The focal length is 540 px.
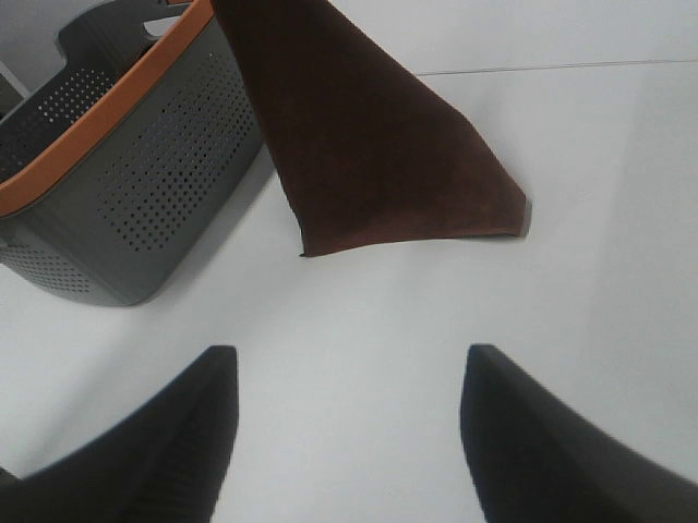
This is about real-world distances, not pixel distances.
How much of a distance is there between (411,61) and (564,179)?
27.9cm

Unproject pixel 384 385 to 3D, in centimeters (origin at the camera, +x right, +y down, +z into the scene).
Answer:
(2.7, 10.8, 41.4)

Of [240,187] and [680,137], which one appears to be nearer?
[680,137]

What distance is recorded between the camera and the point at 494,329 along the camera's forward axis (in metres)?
0.406

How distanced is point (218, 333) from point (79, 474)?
45.5 centimetres

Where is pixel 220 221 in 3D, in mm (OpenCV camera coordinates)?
(-145, -24, 617)

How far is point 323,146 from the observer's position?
42.2 centimetres

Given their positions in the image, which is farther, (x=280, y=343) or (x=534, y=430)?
(x=280, y=343)

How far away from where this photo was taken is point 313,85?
0.378m

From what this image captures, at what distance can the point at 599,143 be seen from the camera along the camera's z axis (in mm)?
478

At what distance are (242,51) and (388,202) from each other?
7.35 inches

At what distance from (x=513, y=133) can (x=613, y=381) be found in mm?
259

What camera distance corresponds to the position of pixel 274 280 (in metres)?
0.528

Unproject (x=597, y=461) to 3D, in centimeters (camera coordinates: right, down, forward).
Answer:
(3.3, 3.0, 7.4)

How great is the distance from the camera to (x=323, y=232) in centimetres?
50.6

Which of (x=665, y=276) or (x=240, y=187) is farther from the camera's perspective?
(x=240, y=187)

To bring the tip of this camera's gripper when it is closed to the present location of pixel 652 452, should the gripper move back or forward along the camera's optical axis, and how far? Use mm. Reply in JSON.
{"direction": "forward", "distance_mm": 201}

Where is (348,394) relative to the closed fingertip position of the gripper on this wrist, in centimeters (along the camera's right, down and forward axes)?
(-0.1, 8.6, 30.0)

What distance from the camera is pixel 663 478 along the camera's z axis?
0.231 ft

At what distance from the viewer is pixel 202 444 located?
0.094 metres

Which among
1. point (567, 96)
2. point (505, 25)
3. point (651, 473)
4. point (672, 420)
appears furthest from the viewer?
point (505, 25)

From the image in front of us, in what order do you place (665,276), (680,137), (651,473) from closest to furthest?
1. (651,473)
2. (665,276)
3. (680,137)

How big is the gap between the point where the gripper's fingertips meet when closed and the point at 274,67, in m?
0.287

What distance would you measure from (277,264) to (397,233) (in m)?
0.125

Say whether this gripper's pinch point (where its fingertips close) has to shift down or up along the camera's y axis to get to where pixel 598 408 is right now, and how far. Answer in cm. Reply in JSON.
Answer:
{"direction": "down", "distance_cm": 7.3}

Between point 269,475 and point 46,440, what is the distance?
247mm

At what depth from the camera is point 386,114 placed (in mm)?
405
